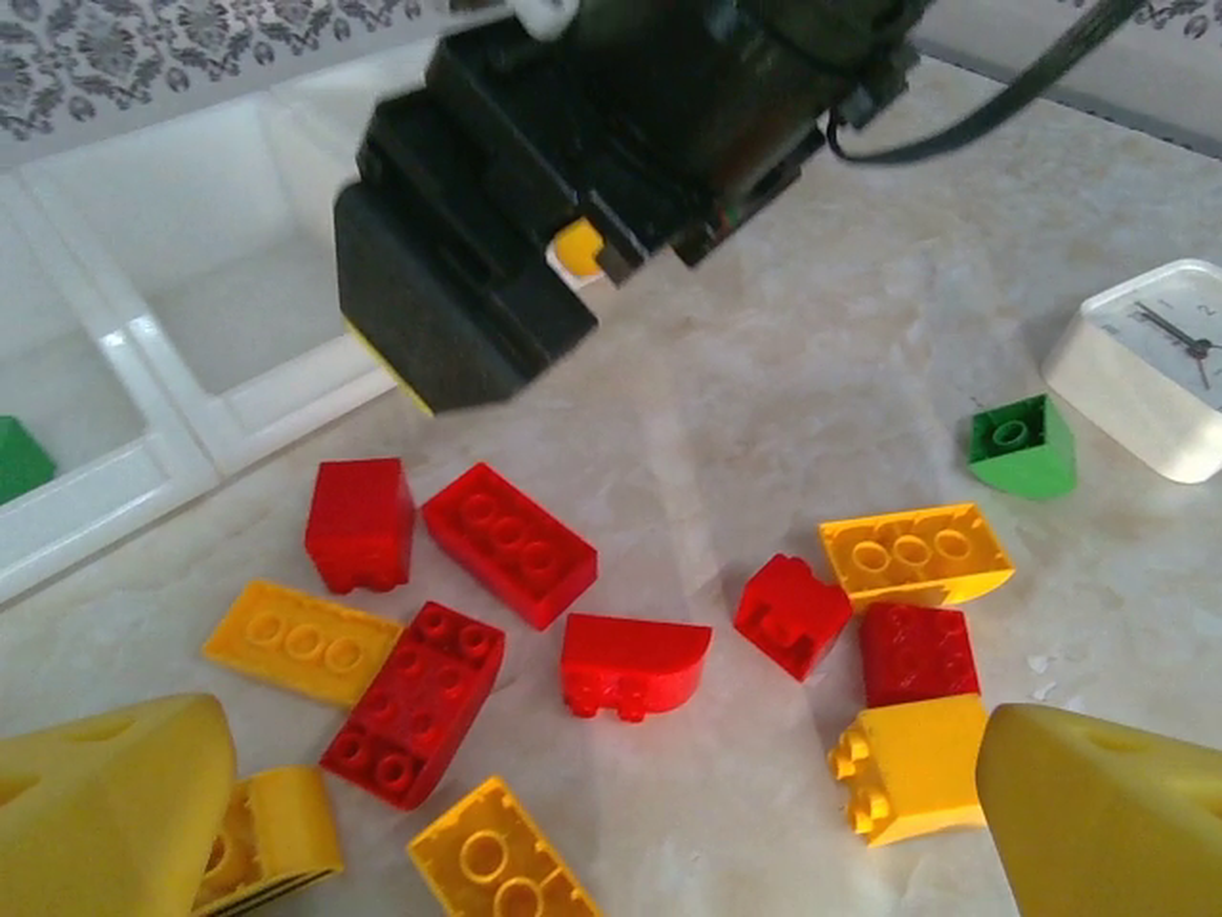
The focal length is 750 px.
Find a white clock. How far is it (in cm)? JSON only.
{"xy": [1156, 373], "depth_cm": 30.6}
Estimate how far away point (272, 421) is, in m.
0.296
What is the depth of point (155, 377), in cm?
27.5
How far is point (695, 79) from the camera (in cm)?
14.6
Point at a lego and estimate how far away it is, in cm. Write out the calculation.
Location: (508, 543)
Edges: (445, 489), (577, 599)
Apparent size = √((577 - 445)² + (599 - 489)²) = 172 px
Real size ≈ 6.7 cm
Depth = focal length · real size / apparent size = 750 · 6.7 / 172 = 29.2 cm
